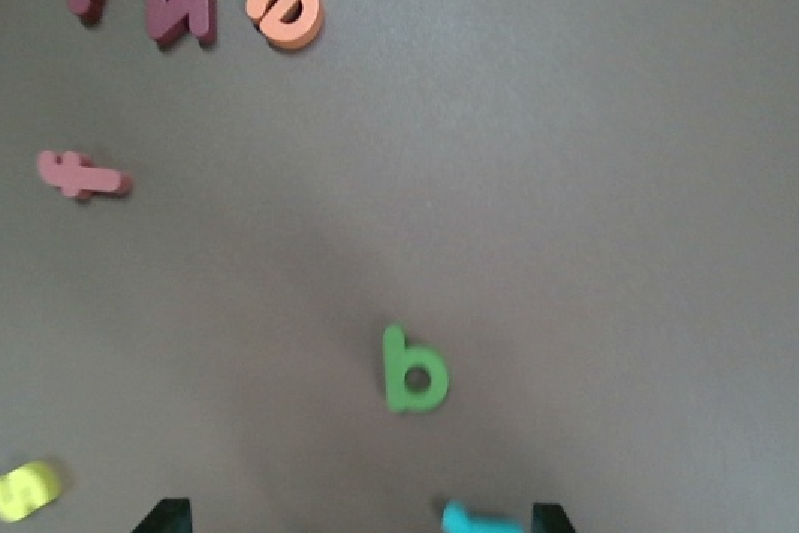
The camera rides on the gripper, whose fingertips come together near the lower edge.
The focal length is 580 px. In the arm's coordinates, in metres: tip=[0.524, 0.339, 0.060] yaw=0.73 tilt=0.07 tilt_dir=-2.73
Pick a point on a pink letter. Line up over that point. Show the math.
Pink letter: pixel (183, 11)
Spot straight below the gripper: (388, 437)
Gap right in the image ≈ -0.074 m
Gap up in the image ≈ 0.163 m
Image right, in the arm's axes = (cos(yaw), sin(yaw)) = (cos(0.73), sin(0.73)) = (0.745, 0.667)
Image up, in the arm's axes = (-sin(yaw), cos(yaw)) = (-0.667, 0.745)
Move = gap right × image right + gap up × image up = -0.074 × (0.745, 0.667) + 0.163 × (-0.667, 0.745) = (-0.164, 0.072) m
New position = tip + move = (0.524, 0.339) + (-0.164, 0.072) = (0.360, 0.411) m
Distance to move = √((-0.164)² + 0.072²) = 0.179 m
Already lined up (within 0.02 m)? 0.179 ≥ 0.02, so no
